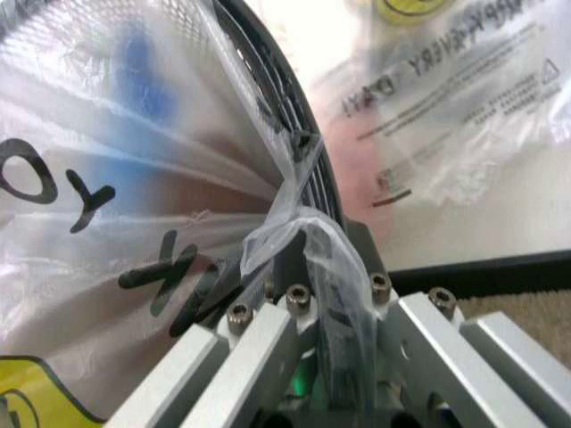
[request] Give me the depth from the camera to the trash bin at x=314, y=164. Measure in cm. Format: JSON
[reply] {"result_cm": 11.7}
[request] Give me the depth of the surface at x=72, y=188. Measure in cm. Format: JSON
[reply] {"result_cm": 16.6}
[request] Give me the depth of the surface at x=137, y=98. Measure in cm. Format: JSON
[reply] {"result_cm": 15.3}
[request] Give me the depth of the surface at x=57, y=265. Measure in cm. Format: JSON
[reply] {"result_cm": 17.3}
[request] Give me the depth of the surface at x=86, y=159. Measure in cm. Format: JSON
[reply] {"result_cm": 16.3}
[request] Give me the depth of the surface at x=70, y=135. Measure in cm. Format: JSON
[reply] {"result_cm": 15.9}
